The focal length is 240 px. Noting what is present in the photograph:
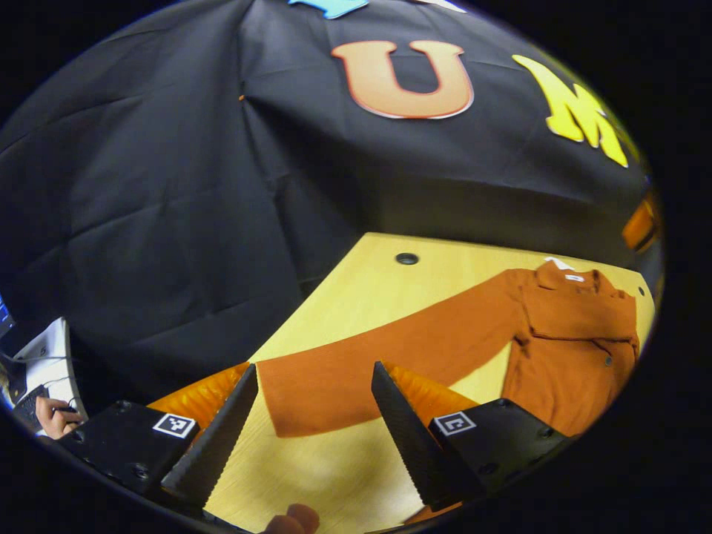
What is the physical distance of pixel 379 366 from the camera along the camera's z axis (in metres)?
0.141

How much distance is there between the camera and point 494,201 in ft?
1.504

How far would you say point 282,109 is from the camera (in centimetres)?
44.1

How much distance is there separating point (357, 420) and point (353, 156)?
56.2 centimetres

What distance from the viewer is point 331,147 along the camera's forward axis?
1.630 feet

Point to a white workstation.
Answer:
[46,356]

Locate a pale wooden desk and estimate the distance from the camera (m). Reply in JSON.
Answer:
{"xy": [365, 297], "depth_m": 0.406}

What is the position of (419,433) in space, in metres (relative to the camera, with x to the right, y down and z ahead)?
(0.029, 0.074, 0.070)

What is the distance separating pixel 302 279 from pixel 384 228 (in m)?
0.306

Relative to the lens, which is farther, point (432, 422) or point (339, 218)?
point (339, 218)

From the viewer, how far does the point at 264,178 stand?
53.5 centimetres

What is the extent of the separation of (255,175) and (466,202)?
0.513 meters

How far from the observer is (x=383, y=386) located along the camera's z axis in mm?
123

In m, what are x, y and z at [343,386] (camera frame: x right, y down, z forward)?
(-0.009, 0.152, 0.238)

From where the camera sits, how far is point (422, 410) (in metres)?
0.090

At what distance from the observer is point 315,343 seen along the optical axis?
301 mm

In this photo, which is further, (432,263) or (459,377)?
(432,263)

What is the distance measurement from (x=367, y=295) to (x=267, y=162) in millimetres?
447

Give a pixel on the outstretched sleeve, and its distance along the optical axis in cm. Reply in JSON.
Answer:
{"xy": [394, 351], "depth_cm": 28.2}

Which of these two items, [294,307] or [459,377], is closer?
[459,377]
